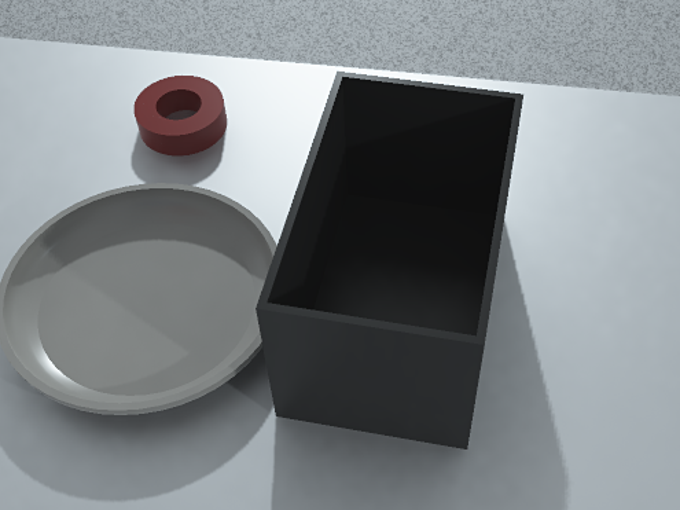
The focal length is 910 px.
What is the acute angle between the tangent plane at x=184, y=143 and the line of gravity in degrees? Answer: 0
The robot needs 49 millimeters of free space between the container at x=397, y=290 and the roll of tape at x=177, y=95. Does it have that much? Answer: yes
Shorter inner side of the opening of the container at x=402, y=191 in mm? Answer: 100
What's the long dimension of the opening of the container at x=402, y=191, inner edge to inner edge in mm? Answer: 167
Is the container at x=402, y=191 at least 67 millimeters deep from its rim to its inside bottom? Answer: yes
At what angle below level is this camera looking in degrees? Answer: 50
